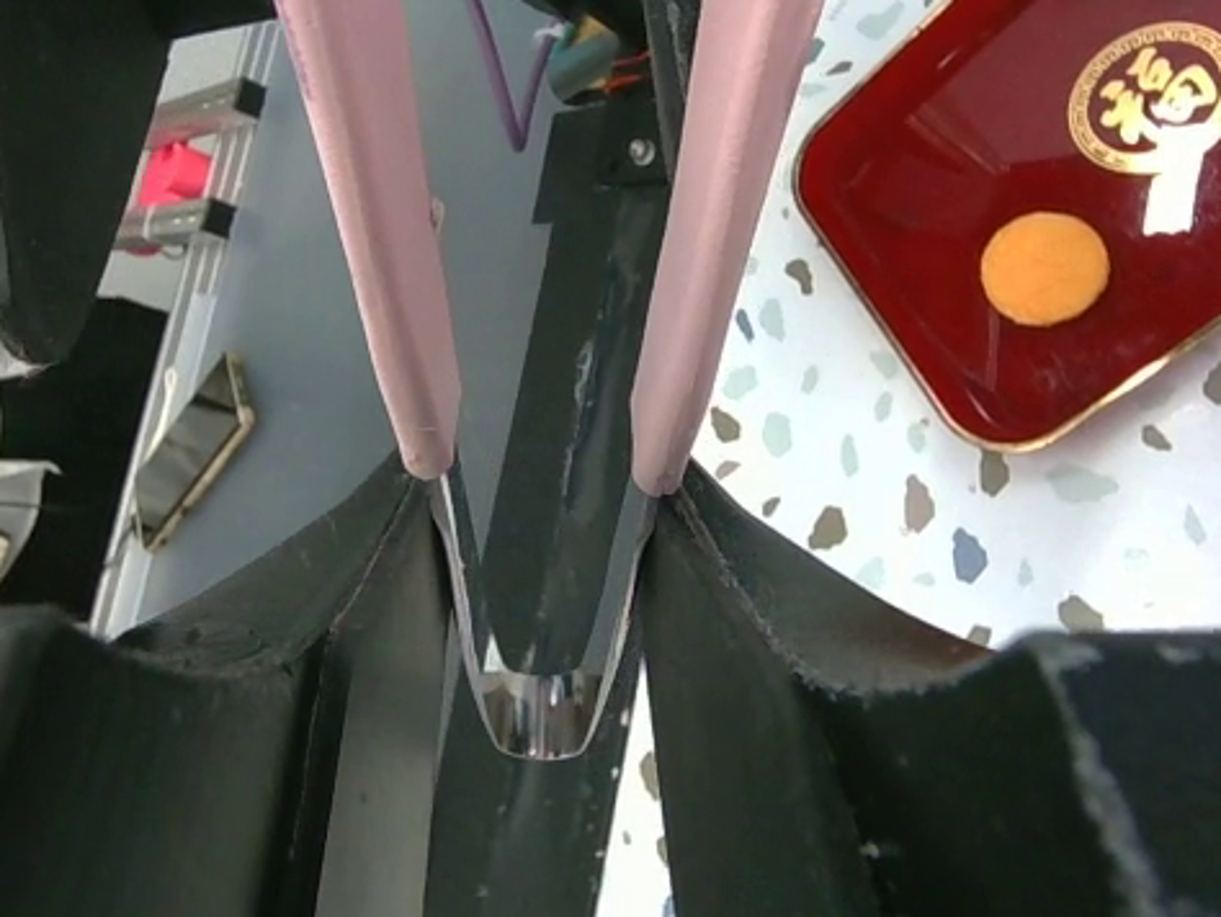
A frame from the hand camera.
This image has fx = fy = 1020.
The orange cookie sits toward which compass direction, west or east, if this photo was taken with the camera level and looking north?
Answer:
East
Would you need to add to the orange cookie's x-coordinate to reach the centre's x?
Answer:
No
